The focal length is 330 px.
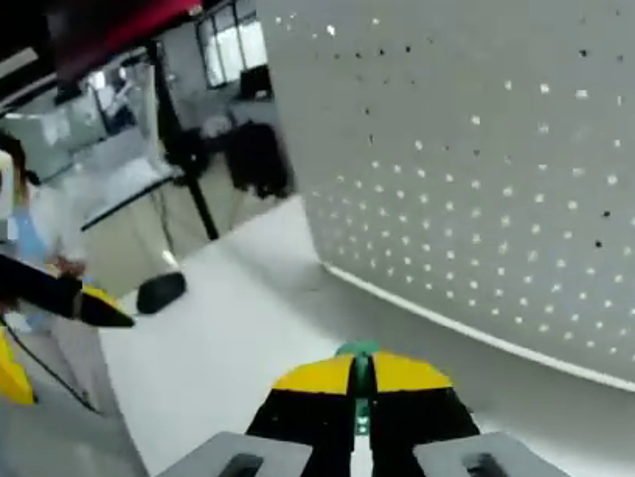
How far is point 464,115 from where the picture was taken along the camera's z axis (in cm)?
20.5

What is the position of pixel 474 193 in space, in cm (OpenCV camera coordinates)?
(12.2, -3.4, 23.5)

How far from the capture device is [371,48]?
232 mm

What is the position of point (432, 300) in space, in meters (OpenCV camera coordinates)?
(0.124, 0.071, 0.343)

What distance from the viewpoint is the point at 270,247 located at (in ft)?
1.845

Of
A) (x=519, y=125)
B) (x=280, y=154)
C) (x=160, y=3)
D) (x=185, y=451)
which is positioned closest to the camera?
(x=519, y=125)

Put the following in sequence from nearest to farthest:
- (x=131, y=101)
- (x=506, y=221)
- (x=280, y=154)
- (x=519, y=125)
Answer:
(x=519, y=125)
(x=506, y=221)
(x=280, y=154)
(x=131, y=101)

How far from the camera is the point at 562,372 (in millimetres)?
241

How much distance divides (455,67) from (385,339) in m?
0.283

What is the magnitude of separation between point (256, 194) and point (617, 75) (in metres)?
2.770

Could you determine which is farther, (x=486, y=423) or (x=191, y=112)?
(x=191, y=112)

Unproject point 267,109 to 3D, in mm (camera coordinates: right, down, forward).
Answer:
(-442, -1074, 2617)

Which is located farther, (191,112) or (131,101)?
(191,112)

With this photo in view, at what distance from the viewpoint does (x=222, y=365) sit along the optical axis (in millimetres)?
366

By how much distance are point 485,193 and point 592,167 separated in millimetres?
89

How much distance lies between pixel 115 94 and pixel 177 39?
1.528 metres

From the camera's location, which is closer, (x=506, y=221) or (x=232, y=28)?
(x=506, y=221)

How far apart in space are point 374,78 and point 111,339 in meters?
0.517

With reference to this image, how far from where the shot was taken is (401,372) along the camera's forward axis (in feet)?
0.298

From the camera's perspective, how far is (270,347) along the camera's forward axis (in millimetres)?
380

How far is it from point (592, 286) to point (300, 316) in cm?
32.9

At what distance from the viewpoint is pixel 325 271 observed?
476 millimetres

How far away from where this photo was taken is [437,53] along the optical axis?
19.4cm
